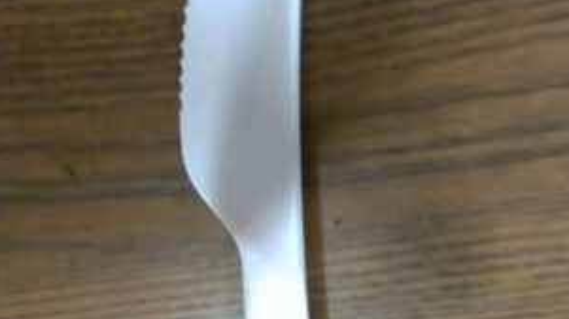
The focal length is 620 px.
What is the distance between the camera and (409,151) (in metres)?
0.108

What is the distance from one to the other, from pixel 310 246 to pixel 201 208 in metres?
0.023

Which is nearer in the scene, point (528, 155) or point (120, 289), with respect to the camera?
point (528, 155)

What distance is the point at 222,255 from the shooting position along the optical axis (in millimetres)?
125

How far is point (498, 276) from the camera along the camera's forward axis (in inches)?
4.30

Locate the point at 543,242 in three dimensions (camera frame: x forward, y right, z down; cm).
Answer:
(10.5, 4.6, 1.5)

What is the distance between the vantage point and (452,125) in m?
0.104

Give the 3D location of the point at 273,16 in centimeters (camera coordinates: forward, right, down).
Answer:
(10.7, -0.2, -2.5)

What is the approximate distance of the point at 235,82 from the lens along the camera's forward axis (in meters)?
0.112

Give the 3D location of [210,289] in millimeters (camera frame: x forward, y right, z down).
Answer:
(128, -15, 27)

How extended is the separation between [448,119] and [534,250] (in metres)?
0.029

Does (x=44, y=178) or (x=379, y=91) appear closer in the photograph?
(x=379, y=91)

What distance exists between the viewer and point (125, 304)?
0.443 ft

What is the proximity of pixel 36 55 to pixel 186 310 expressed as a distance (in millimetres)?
58

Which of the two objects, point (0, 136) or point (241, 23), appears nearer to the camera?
point (241, 23)

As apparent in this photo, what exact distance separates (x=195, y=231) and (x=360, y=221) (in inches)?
1.31

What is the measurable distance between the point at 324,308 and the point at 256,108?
42 mm

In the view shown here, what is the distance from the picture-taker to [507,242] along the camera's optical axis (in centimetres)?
10.7

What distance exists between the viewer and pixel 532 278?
0.107 meters

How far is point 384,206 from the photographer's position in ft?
0.367

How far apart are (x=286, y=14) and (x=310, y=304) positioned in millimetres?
56
